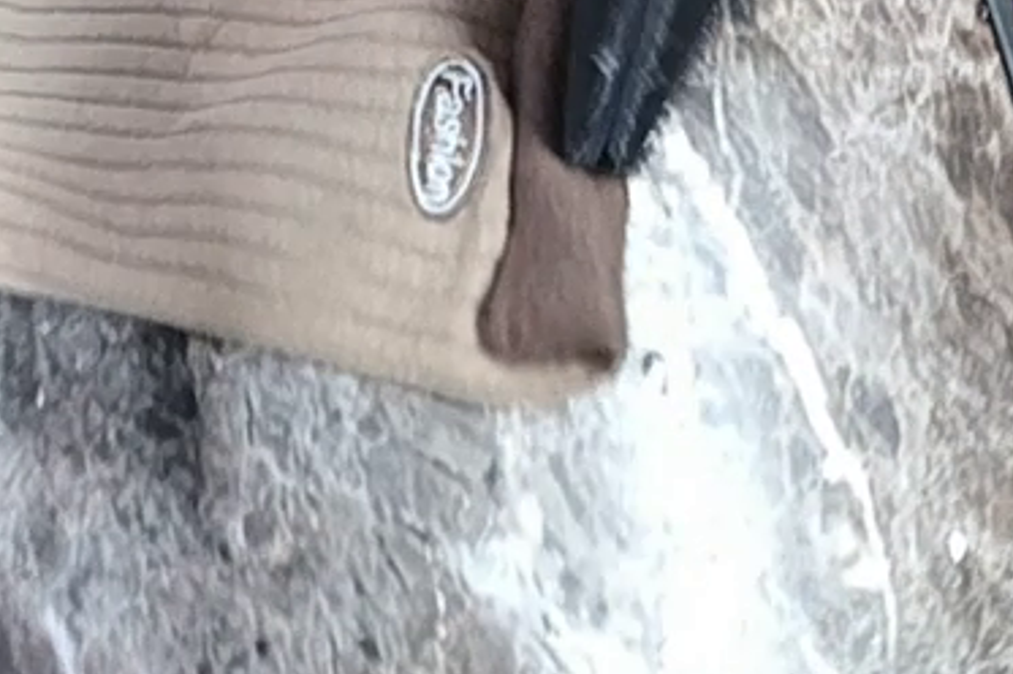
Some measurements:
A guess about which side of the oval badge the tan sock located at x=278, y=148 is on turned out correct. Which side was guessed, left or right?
left

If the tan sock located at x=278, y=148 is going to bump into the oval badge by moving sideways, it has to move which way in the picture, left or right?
right

